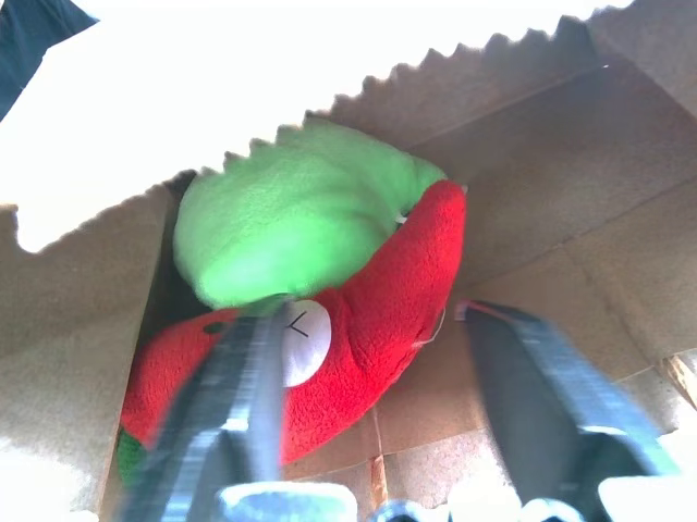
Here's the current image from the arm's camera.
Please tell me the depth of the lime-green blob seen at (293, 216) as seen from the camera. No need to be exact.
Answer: Its depth is about 16 centimetres.
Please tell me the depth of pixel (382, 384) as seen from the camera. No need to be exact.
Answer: Its depth is about 12 centimetres.
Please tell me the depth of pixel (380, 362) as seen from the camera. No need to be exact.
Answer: Its depth is about 12 centimetres.
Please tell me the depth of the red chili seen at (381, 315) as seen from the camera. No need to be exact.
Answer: Its depth is about 12 centimetres.
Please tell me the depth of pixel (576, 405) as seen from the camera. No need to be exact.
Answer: Its depth is about 6 centimetres.
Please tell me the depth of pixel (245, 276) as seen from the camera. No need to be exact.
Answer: Its depth is about 16 centimetres.
